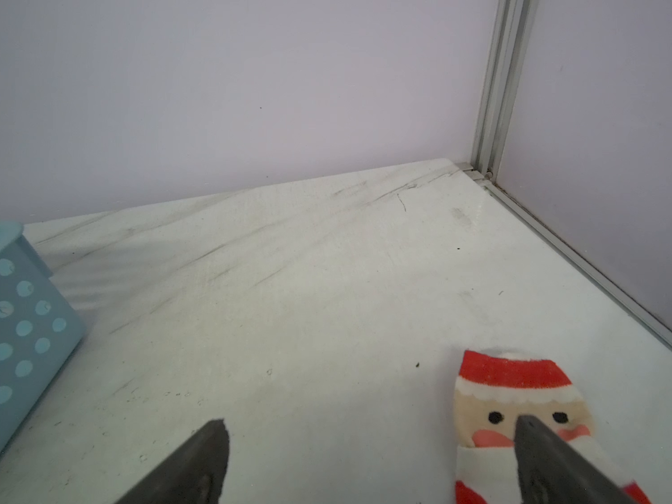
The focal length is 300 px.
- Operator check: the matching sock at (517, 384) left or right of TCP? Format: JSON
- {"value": "right"}
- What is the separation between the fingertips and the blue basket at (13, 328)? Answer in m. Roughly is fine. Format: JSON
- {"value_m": 0.20}
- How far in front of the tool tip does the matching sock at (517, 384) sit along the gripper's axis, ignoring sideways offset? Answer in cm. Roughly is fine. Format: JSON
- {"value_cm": 7}
